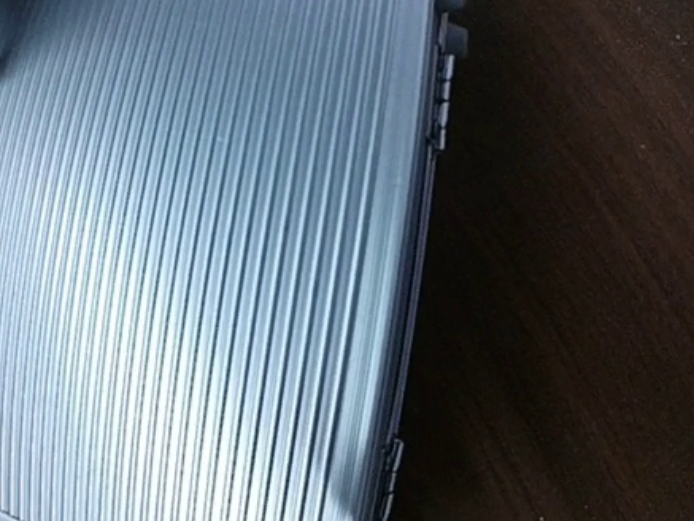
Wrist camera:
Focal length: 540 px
Query: In this picture, how far from the camera is the spot at pixel (270, 348) (mm)? Answer in a sentence.
Result: It's 128 mm away.
Query: depth of the spot at pixel (632, 323)
Answer in mm. Answer in a sentence.
Result: That's 168 mm.
Query: How far is the spot at pixel (270, 348) away from the spot at pixel (523, 359) (mm)? Answer in a sentence.
Result: They're about 92 mm apart.
Query: what depth is the spot at pixel (523, 359) at
Answer in mm. Tell me briefly.
Result: 174 mm or so.
Query: the spot at pixel (123, 243) further than 300 mm from cam
(yes/no)
Result: No
Query: Looking at this photo, would you say the spot at pixel (572, 278) is nearer to the camera than the spot at pixel (280, 362)? (yes/no)
Result: No
Query: In this picture, how far from the camera is the spot at pixel (212, 231) (mm)? Tell me briefly.
Result: Approximately 134 mm.
Query: what's the real distance the spot at pixel (632, 323) to the spot at pixel (123, 243)
Answer in mm. Tell me briefly.
Result: approx 165 mm
